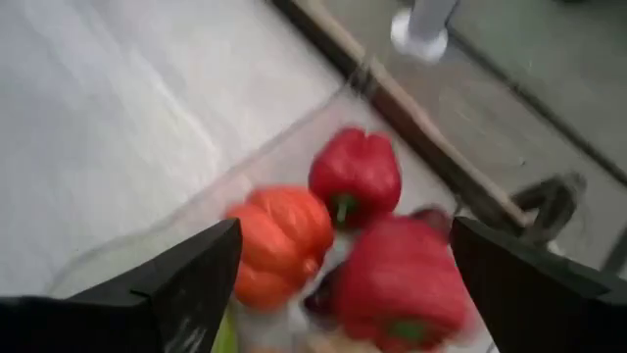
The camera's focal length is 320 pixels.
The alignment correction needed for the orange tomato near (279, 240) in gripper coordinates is 32 mm to the left and 44 mm down.
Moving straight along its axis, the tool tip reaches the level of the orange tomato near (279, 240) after 66 mm.
